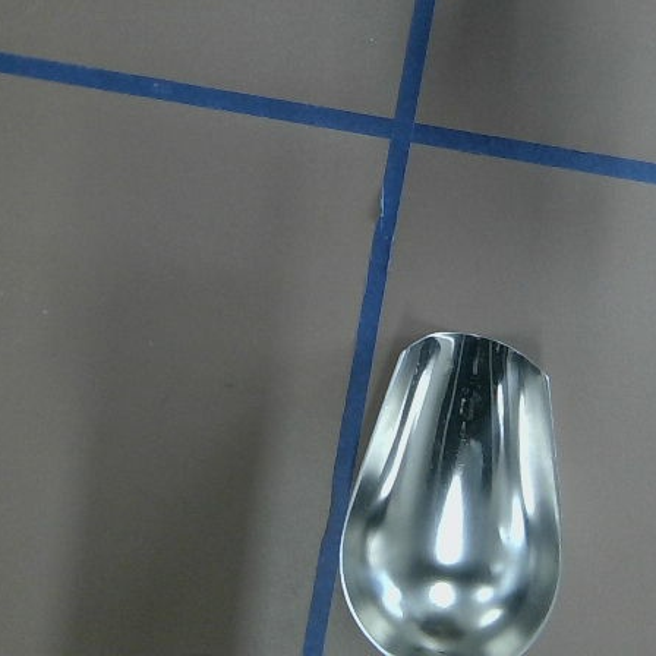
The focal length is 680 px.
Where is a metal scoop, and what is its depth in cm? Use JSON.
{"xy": [460, 517], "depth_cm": 31.6}
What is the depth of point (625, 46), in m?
0.34
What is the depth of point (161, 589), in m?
0.34
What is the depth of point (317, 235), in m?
0.34
